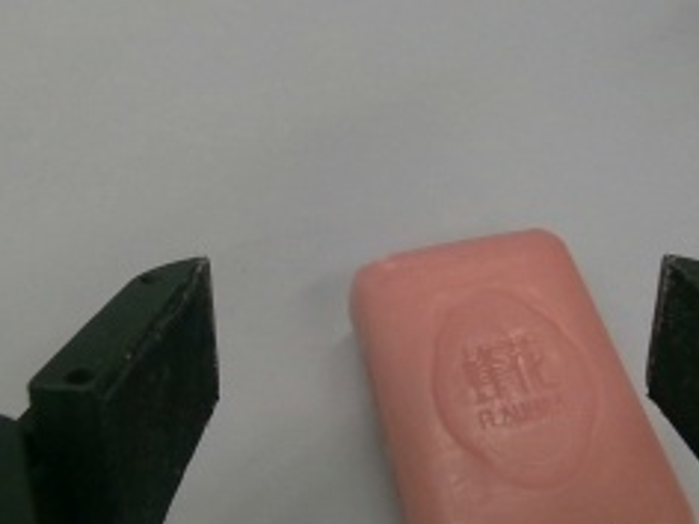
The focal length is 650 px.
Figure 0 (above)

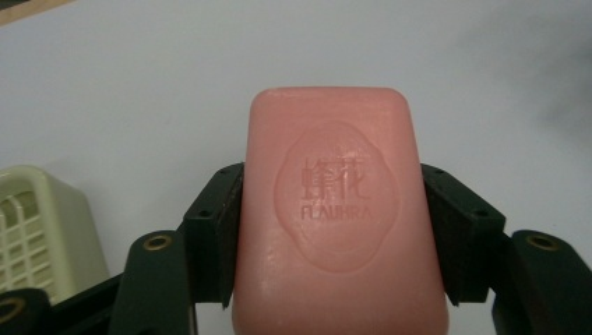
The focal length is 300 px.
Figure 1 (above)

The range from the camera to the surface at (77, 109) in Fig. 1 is 22.2 centimetres.
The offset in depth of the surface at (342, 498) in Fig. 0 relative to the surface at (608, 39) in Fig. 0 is -8.4 centimetres.
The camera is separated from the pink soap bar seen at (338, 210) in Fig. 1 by 7.9 centimetres.
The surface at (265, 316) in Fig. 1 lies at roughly 7.0 centimetres from the camera.
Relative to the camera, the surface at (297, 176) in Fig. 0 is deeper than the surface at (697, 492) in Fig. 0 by 5.4 centimetres.
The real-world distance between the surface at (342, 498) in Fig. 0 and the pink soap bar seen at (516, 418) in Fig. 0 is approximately 4.5 centimetres.
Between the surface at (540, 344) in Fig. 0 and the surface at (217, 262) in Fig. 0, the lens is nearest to the surface at (540, 344) in Fig. 0.
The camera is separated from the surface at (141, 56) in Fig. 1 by 24.9 centimetres.
